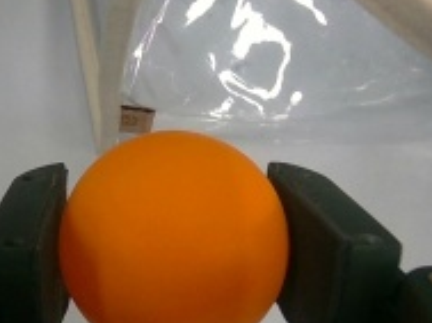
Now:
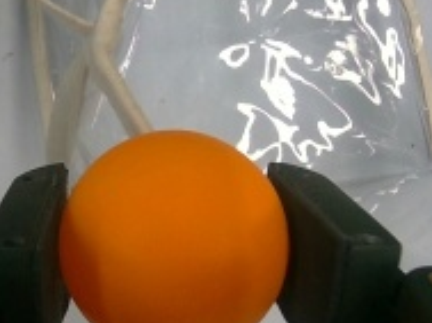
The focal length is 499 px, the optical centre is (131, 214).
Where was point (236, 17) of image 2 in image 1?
out of view
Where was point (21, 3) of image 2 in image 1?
out of view
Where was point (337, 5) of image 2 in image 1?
out of view
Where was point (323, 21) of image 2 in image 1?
out of view
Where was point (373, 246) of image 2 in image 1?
on the gripper
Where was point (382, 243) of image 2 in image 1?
on the gripper
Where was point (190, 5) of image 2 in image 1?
out of view
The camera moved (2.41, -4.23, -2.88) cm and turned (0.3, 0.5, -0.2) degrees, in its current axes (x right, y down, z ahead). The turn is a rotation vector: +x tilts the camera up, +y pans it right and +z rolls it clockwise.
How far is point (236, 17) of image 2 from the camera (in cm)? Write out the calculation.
Same point in image 1: out of view, so can't triangulate
Estimated depth ~ 33.4 cm
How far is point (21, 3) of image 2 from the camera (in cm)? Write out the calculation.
Same point in image 1: out of view, so can't triangulate
Estimated depth ~ 34.4 cm
